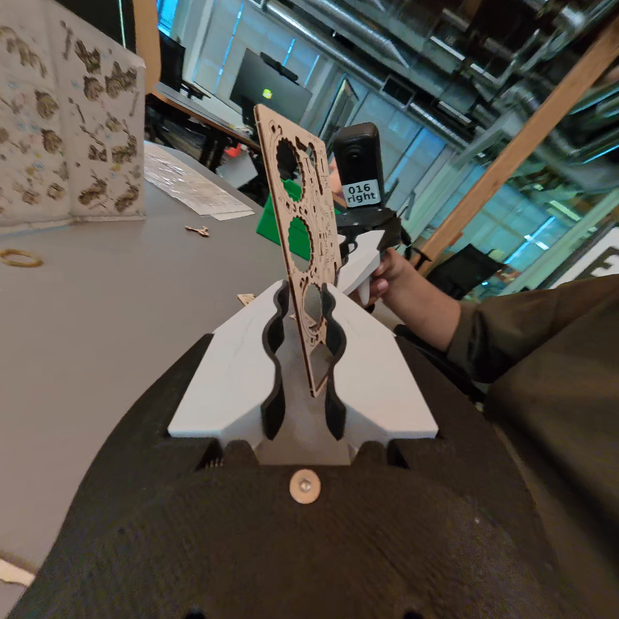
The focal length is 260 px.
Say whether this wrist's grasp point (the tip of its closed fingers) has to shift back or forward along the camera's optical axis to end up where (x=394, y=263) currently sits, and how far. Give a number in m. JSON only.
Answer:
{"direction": "forward", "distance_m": 0.179}

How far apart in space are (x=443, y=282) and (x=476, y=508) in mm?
2549

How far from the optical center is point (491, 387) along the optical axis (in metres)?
0.357

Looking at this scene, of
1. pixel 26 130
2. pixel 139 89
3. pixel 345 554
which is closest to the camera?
pixel 345 554

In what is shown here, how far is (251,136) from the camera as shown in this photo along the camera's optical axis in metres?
3.158

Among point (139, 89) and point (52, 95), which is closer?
point (52, 95)

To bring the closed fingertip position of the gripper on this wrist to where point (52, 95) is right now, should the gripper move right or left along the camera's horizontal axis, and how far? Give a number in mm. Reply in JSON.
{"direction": "left", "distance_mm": 208}

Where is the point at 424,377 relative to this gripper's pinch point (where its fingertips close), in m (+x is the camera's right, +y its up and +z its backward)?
(0.035, -0.035, 0.074)

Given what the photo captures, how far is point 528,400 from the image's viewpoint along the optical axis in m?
0.294

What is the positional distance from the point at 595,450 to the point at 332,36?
274.81 inches

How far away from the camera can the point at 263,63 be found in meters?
4.627

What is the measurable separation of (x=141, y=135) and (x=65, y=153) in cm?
9.0

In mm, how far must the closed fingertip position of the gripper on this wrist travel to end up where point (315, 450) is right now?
138

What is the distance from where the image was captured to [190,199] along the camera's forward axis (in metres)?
0.471

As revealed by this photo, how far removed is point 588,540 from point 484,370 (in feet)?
0.840

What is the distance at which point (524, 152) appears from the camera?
2244 millimetres

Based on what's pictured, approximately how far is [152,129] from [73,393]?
3.894 meters

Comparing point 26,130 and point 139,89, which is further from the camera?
point 139,89

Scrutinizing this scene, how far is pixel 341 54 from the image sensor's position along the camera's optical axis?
16.093 feet

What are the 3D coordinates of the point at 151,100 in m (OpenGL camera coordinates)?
(-1.174, 1.553, -1.931)

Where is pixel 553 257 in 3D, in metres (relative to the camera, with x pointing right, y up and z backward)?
(2.980, 0.632, -3.173)

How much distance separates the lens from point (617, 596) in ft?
0.569

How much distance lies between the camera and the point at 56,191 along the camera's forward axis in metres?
0.232

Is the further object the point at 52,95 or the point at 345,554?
the point at 52,95

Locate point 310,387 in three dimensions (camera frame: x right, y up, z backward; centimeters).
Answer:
(0.1, -5.0, -16.8)

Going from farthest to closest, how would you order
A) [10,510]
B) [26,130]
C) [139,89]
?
[139,89], [26,130], [10,510]

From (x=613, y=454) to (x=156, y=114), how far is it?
166.52 inches
